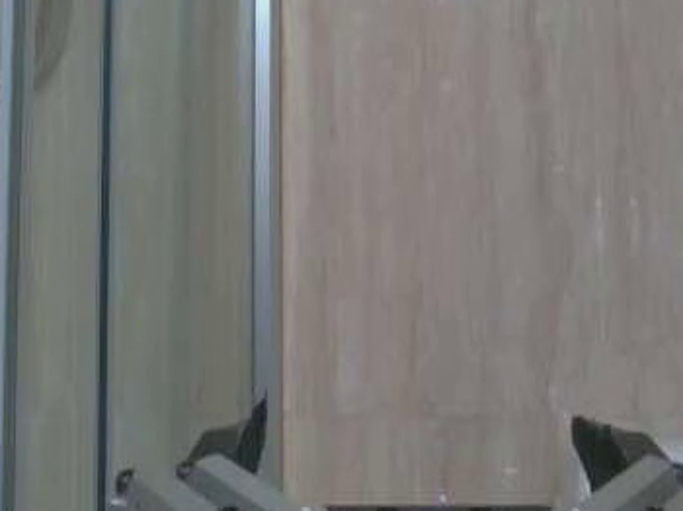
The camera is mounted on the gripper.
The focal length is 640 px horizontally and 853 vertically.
point <40, 389> distance from viewpoint: 16.5 inches.
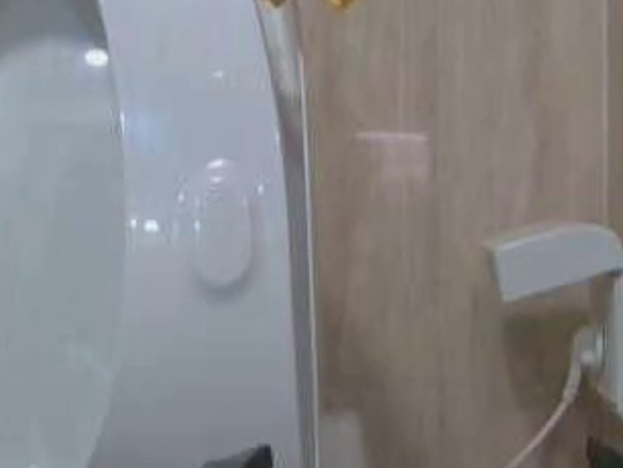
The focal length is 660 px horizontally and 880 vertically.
point <80, 456> distance from viewpoint: 15.7 inches.
